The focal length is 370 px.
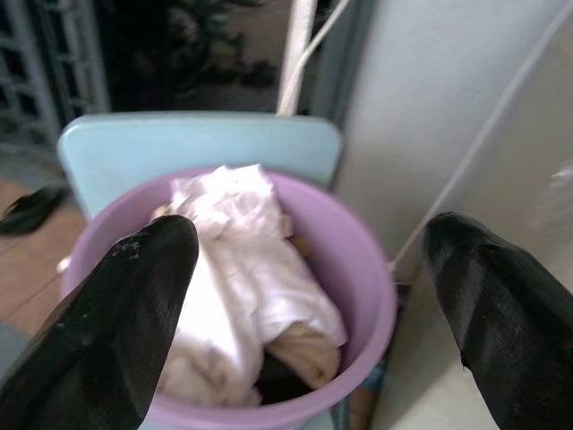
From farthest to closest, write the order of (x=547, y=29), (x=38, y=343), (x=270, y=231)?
(x=547, y=29), (x=270, y=231), (x=38, y=343)

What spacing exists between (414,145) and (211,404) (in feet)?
2.392

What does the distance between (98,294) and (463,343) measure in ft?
0.254

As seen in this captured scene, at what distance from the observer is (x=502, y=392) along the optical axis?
70 millimetres

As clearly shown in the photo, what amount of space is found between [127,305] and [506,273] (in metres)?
0.070

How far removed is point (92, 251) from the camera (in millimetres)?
353

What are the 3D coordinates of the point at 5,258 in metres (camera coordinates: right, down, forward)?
(-0.747, 0.111, 0.941)

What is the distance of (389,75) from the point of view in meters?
0.779

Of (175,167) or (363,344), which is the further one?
(175,167)

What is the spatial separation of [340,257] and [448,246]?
14.88 inches

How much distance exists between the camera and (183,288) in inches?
3.66

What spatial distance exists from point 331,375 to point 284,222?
193 millimetres

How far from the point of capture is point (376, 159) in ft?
2.918

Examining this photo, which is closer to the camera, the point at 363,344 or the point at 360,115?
the point at 363,344

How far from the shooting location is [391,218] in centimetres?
94.5

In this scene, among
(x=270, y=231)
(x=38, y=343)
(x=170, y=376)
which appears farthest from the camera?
(x=270, y=231)

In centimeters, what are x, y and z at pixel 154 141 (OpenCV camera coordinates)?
(-16.7, -9.0, 44.2)

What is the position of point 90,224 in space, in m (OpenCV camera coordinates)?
(-0.204, 0.009, 0.368)

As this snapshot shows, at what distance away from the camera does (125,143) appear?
1.420ft

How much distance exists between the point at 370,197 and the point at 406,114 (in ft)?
0.746

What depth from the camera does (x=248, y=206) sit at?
0.446 meters

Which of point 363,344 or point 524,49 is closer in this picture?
point 363,344

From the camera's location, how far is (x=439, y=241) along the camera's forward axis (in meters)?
0.094
